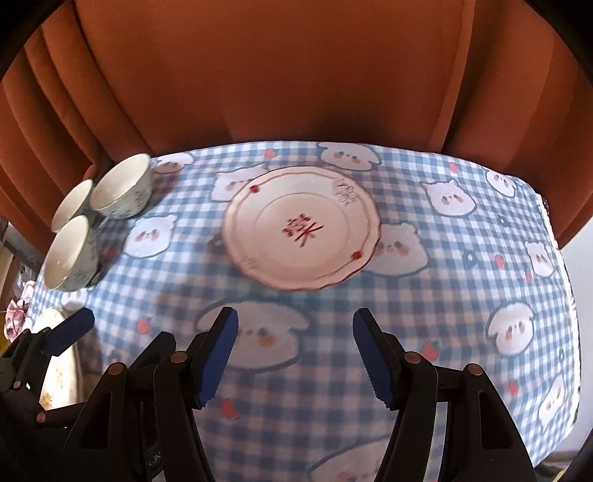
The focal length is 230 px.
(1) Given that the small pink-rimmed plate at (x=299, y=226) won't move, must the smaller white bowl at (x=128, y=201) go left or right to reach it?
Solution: right
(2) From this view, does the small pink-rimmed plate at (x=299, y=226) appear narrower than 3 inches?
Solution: nope
